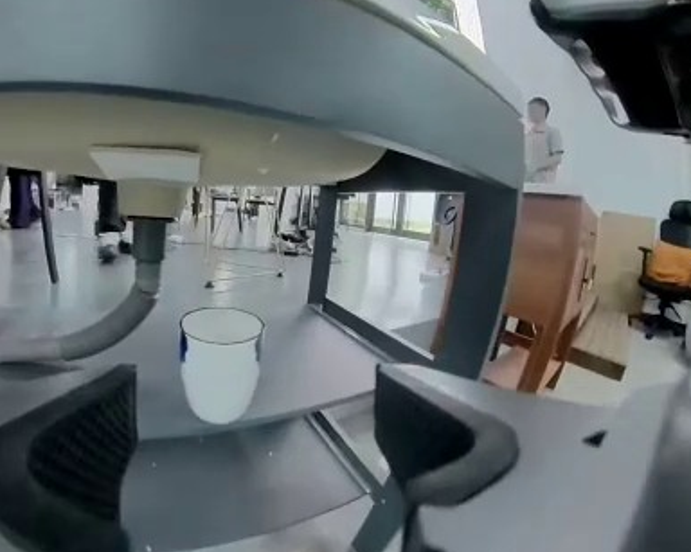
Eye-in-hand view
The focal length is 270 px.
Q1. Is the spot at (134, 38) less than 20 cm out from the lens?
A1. Yes.

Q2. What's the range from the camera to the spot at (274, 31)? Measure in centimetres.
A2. 9.9 cm.

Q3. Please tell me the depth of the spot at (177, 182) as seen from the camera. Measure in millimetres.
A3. 211 mm.

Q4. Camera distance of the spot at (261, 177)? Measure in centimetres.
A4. 24.4 cm.

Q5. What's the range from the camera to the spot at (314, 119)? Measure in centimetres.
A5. 12.8 cm.

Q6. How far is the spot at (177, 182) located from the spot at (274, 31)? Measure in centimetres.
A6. 17.3 cm.

